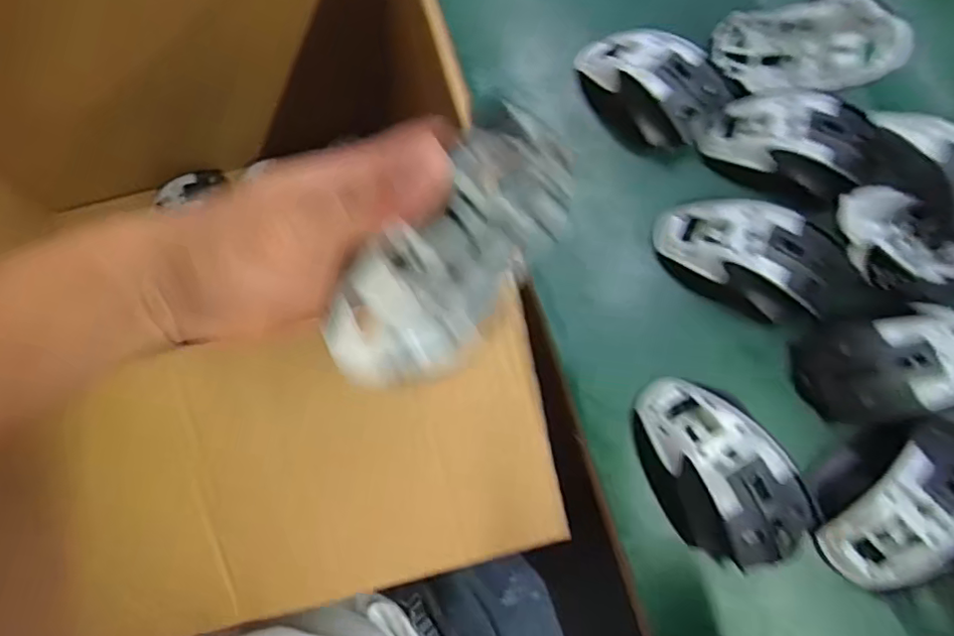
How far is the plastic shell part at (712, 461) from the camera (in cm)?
34.9
